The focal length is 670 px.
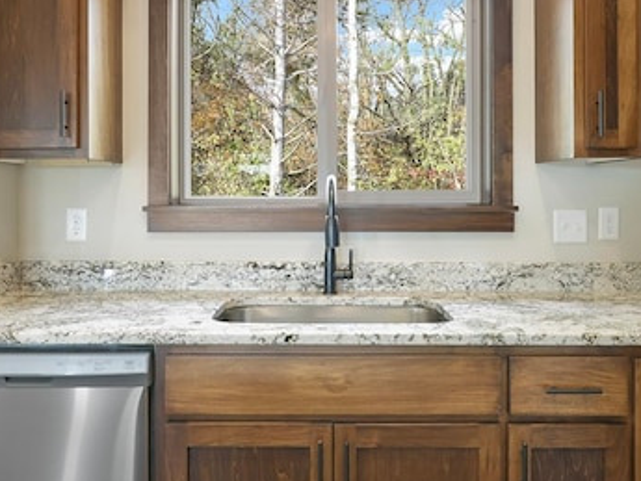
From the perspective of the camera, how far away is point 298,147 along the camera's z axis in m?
2.50

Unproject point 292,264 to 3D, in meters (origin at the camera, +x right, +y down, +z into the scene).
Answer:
(-0.10, 0.08, 2.41)

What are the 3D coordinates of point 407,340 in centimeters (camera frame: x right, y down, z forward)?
(22, 25, 173)

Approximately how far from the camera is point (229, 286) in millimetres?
2412

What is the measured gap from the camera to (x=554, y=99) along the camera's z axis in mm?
2188

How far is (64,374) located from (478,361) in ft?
3.46

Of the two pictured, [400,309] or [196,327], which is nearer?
[196,327]

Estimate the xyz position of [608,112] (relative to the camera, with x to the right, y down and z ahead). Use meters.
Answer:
(0.88, -0.39, 2.02)

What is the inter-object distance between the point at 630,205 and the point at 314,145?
116 cm

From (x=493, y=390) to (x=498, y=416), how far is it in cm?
7

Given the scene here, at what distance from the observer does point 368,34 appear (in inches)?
97.0

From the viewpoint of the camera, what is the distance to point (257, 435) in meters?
1.75

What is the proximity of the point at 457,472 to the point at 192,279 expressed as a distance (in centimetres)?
114

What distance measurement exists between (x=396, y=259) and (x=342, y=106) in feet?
1.96

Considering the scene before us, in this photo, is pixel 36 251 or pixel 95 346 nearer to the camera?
pixel 95 346

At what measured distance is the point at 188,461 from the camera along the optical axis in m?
1.75

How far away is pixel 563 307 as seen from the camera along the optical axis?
2096 millimetres

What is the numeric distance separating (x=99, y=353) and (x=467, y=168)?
1.48 meters

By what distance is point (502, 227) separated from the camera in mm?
2395

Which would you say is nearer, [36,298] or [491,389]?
[491,389]

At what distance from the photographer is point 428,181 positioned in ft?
8.24
